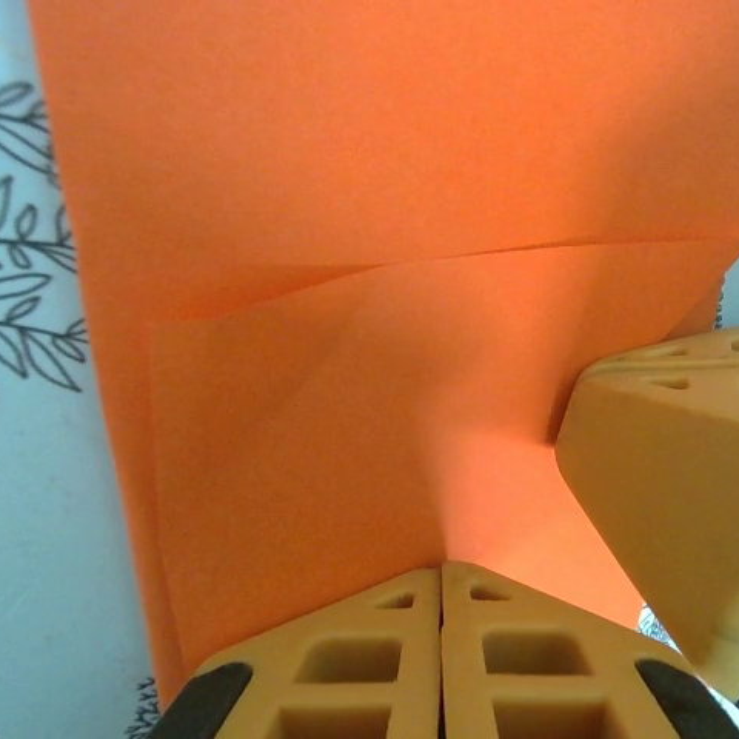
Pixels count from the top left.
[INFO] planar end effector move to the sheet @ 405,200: 0.4cm to the left, 6.0cm up.
